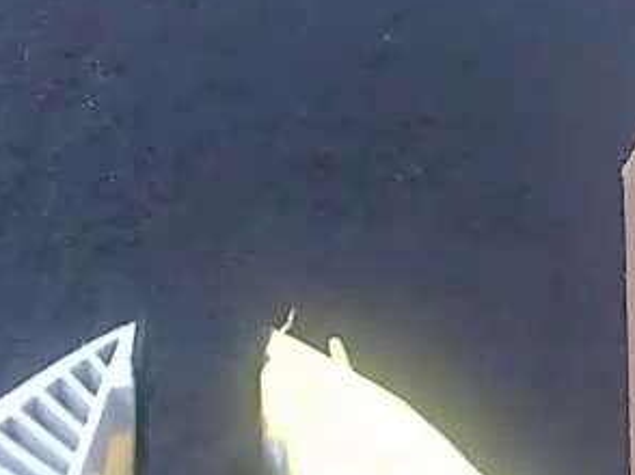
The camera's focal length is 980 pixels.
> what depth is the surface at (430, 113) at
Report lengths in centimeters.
around 26.0 centimetres
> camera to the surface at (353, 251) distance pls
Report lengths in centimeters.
around 23.3 centimetres
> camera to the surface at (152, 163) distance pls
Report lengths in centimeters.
around 23.7 centimetres
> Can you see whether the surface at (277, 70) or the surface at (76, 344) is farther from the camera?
the surface at (277, 70)
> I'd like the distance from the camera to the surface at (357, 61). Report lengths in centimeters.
around 26.7 centimetres
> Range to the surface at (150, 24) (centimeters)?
around 26.4 centimetres
